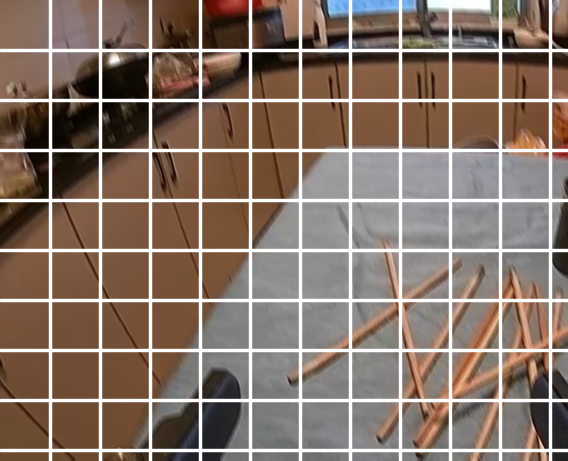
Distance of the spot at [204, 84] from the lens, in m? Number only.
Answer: 1.445
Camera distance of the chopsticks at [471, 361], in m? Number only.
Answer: 0.307
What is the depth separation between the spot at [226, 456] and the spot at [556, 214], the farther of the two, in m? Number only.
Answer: 0.191
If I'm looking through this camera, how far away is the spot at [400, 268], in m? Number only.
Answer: 0.441
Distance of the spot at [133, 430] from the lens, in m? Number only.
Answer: 1.070
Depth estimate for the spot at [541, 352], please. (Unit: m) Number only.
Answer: 0.293
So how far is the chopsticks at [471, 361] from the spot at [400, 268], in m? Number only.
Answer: 0.153
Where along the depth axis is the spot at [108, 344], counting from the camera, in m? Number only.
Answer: 1.017
